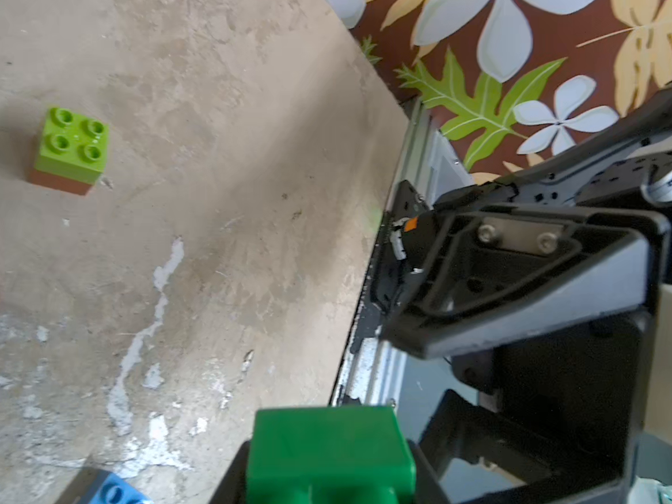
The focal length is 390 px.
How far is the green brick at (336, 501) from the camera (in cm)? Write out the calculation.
Physical span: about 3.1 cm
Endpoints: (247, 501), (412, 501)
Span in the image = 412 - 247 = 165 px
Distance from the camera = focal length * physical span / span in the image = 390 * 3.1 / 165 = 7.3 cm
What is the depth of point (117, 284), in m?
0.257
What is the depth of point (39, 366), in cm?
21.7
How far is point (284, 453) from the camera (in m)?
0.075
